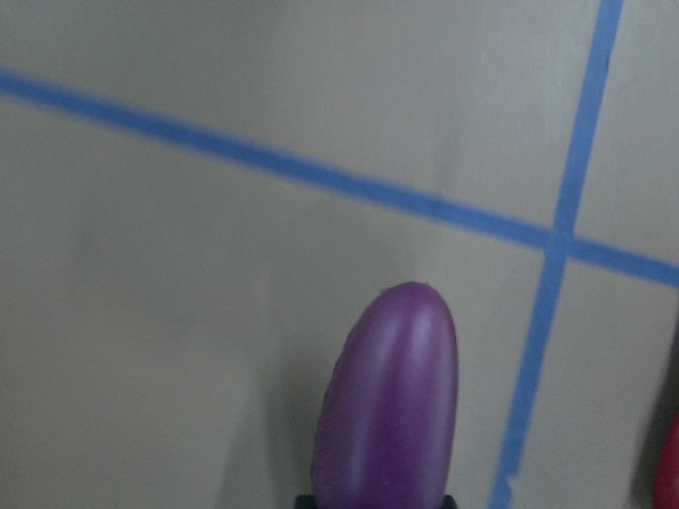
Prompt: Estimate how far from the lens the point at (131, 443) is.
Response: About 21.0 cm

Prompt: I'd like the distance from the camera to the point at (650, 249).
Response: About 21.4 cm

Prompt: distance from camera to the point at (554, 389)?
Response: About 21.2 cm

Prompt: Where along the depth axis is the point at (327, 276), counting from the camera?
Response: About 21.2 cm

Prompt: distance the point at (23, 20) and the point at (212, 209)
Response: About 11.6 cm

Prompt: What's the z-distance of the point at (23, 20) from the camera?
Response: About 21.1 cm

